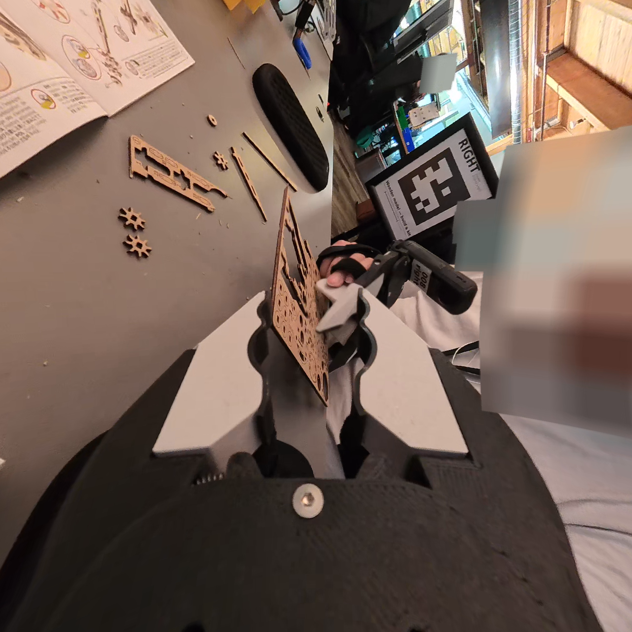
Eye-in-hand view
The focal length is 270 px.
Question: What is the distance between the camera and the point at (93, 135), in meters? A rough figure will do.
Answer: 0.16

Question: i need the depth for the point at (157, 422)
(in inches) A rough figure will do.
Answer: 3

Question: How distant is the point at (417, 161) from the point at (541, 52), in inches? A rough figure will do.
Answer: 243

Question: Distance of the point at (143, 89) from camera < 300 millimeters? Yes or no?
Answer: yes

